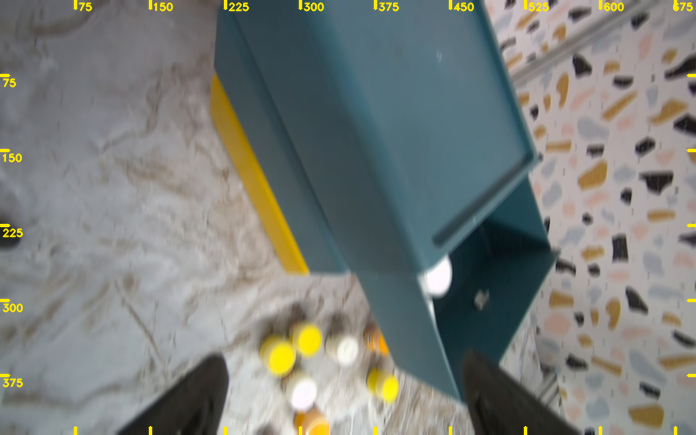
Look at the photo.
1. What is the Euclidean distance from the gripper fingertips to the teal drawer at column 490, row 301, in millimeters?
171
